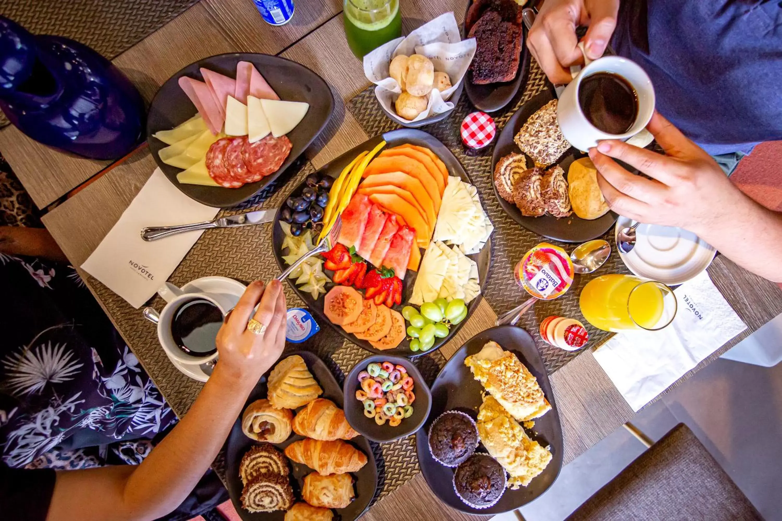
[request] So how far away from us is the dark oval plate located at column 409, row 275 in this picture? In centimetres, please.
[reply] 73.0 centimetres
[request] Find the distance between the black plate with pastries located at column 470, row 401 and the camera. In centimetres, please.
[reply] 72.2 centimetres
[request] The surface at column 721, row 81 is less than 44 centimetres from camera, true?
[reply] No
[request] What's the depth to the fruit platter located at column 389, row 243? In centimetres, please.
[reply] 70.1 centimetres
